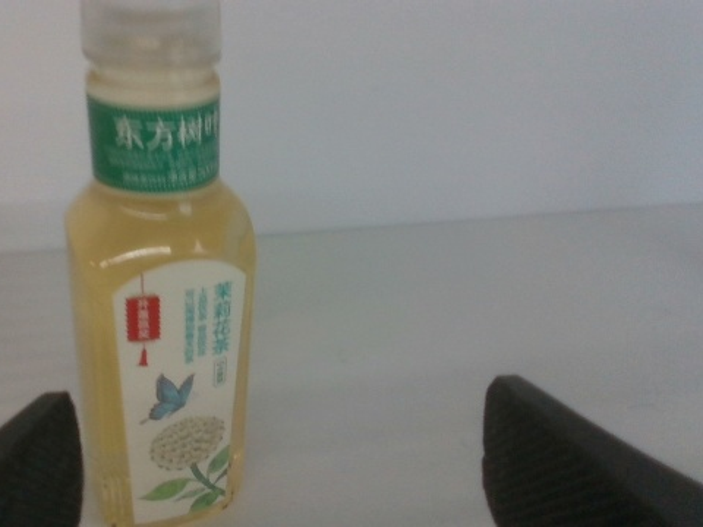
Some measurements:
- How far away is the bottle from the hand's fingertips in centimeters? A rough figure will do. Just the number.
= 11
